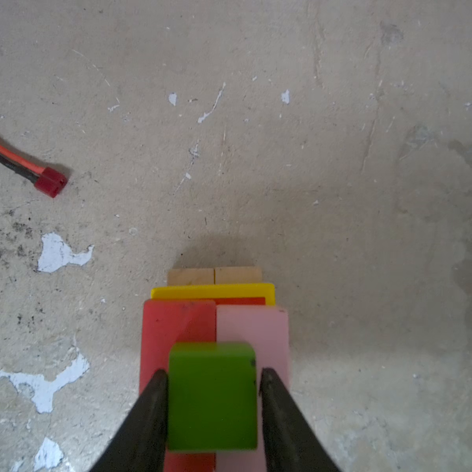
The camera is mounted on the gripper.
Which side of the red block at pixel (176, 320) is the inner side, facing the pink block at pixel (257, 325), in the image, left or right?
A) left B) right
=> B
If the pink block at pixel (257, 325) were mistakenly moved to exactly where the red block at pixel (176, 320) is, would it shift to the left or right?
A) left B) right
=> A
